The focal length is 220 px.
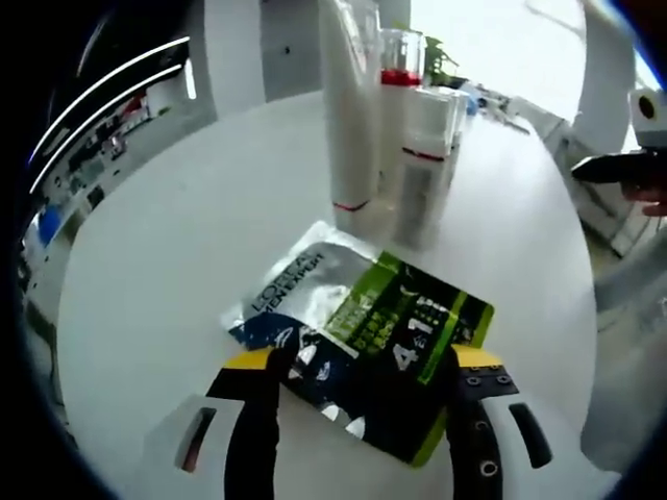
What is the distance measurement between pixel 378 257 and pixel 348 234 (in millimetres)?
34

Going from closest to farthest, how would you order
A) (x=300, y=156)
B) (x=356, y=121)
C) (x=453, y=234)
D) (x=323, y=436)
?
(x=323, y=436)
(x=356, y=121)
(x=453, y=234)
(x=300, y=156)

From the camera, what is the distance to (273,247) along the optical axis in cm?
18.0

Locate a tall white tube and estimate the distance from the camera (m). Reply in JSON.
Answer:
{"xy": [349, 104], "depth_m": 0.103}

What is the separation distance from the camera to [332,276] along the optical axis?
0.156 m

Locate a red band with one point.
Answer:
(398, 73)

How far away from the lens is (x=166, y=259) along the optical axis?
0.172m

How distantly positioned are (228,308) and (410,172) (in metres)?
0.158

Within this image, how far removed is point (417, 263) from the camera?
0.168 meters

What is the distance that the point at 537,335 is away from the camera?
119 mm

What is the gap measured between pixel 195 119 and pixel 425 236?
1.068 meters

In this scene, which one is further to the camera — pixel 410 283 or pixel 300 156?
pixel 300 156

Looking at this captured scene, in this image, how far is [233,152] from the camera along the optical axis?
0.346 m

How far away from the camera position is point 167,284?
152mm

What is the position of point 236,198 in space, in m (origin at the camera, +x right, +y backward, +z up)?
(-0.145, -0.235, 0.070)

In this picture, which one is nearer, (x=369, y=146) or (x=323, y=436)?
(x=323, y=436)

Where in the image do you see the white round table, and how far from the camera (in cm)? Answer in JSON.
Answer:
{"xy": [167, 271], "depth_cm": 16.2}

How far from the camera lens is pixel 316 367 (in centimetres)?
11.5

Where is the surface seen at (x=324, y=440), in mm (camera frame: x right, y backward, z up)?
(-16, -88, -99)

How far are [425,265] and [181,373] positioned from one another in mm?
204
